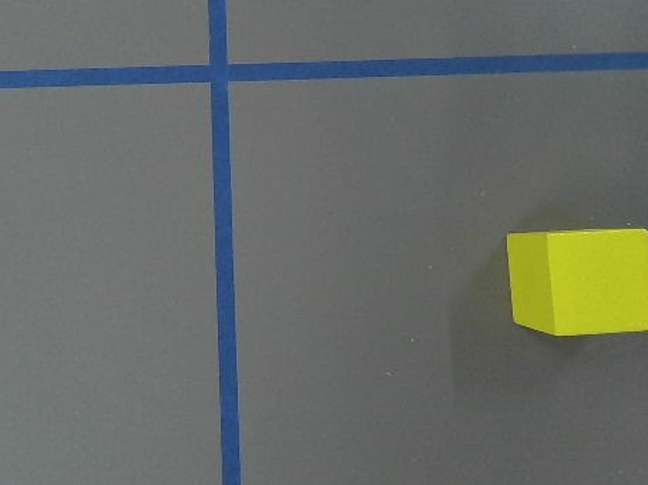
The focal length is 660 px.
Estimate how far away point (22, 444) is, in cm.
36.2
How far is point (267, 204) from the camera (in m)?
0.372
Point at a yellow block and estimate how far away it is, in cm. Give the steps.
Pixel: (583, 282)
Endpoints: (579, 229), (584, 334)
Span in pixels = sqrt((584 - 579)^2 + (334 - 229)^2) = 105 px
Real span ≈ 5.1 cm
Depth = focal length * real span / span in pixels = 660 * 5.1 / 105 = 32.1 cm
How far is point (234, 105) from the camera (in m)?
0.376
